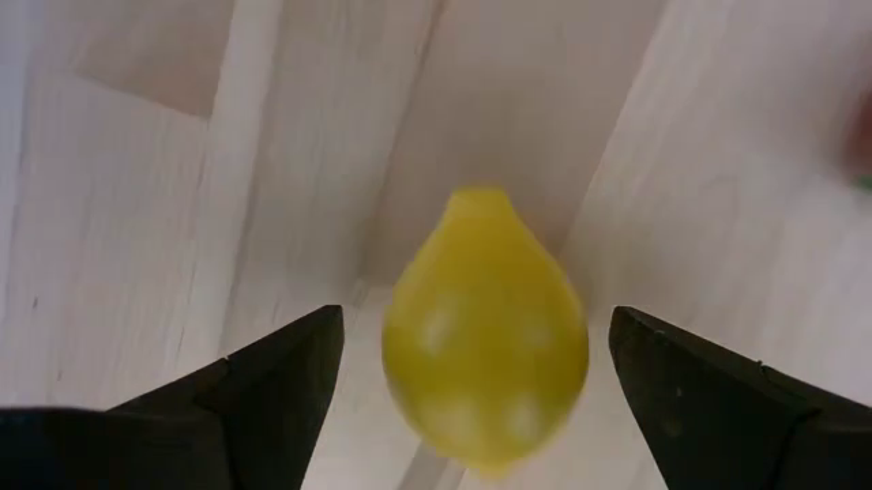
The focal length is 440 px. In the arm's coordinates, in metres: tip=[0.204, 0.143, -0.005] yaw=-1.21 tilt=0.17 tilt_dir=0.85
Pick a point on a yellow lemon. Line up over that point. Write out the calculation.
Yellow lemon: pixel (485, 334)
Where the gripper would land: (480, 326)
Gap right in the image ≈ 0.001 m
Gap up in the image ≈ 0.008 m
Image right, in the arm's axes = (cos(yaw), sin(yaw)) = (cos(-1.21), sin(-1.21)) = (0.353, -0.936)
Image up, in the arm's axes = (-sin(yaw), cos(yaw)) = (0.936, 0.353)
Move = gap right × image right + gap up × image up = 0.001 × (0.353, -0.936) + 0.008 × (0.936, 0.353) = (0.008, 0.002) m
New position = tip + move = (0.204, 0.143) + (0.008, 0.002) = (0.212, 0.145) m
Distance to move = √(0.008² + 0.002²) = 0.008 m
Lined up before moving (within 0.02 m)? 0.008 < 0.02, so yes
